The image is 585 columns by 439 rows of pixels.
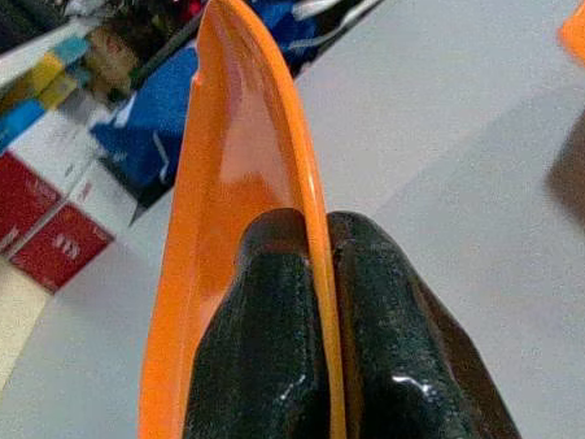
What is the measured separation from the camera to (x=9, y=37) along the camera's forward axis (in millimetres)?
881

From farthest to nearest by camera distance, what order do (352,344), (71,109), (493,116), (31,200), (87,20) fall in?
1. (87,20)
2. (71,109)
3. (31,200)
4. (493,116)
5. (352,344)

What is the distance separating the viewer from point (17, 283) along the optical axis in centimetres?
77.9

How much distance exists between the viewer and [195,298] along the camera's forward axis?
0.800ft

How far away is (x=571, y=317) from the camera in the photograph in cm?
19.7

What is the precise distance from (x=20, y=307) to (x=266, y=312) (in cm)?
80.6

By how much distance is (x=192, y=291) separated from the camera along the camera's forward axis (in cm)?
24.6

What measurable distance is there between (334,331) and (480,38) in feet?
1.279

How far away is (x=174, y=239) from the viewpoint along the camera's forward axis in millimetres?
248

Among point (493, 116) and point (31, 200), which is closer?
point (493, 116)

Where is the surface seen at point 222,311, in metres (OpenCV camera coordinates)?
(-0.009, 0.012, 0.069)

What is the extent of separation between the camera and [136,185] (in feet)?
2.831

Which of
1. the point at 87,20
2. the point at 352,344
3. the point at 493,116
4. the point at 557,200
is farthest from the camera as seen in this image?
the point at 87,20

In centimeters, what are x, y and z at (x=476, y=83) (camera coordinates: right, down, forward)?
(12.6, -9.3, 35.7)

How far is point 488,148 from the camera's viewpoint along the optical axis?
300 mm

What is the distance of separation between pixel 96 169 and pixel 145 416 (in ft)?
2.194

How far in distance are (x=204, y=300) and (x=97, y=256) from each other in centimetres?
58.9

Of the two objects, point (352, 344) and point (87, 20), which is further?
point (87, 20)

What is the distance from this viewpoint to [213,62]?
0.190 meters

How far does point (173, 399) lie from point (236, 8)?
181 millimetres

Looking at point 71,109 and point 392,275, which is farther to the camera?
point 71,109

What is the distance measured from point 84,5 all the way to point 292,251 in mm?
1276

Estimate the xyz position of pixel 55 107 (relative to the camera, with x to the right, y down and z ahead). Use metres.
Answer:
(-0.405, -0.191, 0.860)
